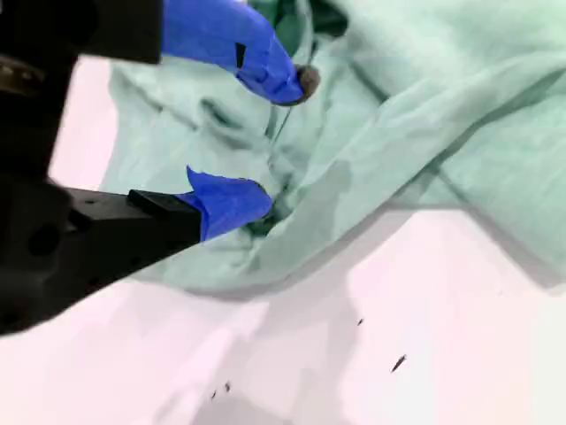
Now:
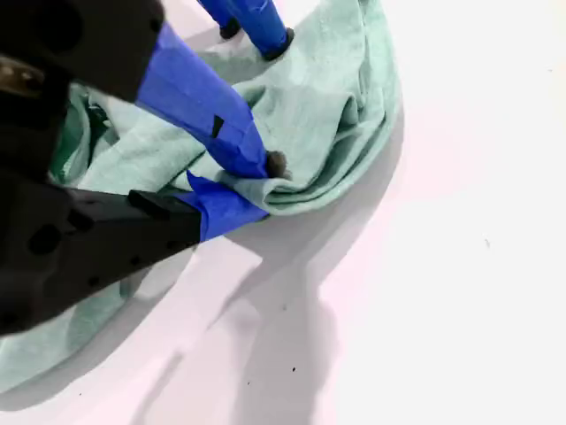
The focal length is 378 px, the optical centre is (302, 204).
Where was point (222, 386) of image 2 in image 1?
[387, 277]
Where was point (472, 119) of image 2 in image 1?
out of view
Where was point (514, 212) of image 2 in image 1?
out of view
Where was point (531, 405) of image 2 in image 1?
out of view
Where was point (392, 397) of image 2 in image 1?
out of view
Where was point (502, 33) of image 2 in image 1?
out of view
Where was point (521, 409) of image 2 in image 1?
out of view
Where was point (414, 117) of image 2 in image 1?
out of view
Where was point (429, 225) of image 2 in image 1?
out of view
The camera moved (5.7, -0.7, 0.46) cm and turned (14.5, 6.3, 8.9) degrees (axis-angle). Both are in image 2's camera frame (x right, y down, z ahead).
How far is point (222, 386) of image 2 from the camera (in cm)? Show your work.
In image 1: (387, 277)
Lens distortion: too large to triangulate
Estimated depth: about 14.7 cm
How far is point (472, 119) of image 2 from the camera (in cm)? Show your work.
In image 1: out of view, so can't triangulate
Estimated depth: about 15.7 cm
